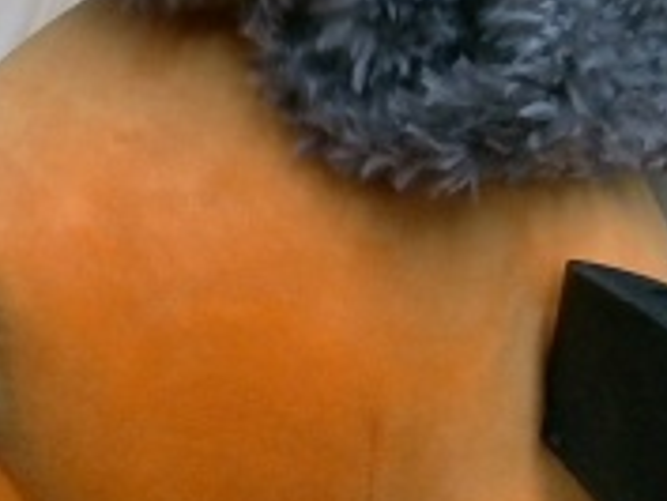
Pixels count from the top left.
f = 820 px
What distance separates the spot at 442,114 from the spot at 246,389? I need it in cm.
3.3 centimeters

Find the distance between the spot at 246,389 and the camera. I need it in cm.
8.2 centimeters

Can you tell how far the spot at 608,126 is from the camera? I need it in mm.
97 millimeters

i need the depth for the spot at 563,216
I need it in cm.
9.5 centimeters

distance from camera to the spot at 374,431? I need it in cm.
8.4 centimeters

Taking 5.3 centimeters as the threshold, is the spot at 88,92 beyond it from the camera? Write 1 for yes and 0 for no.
1

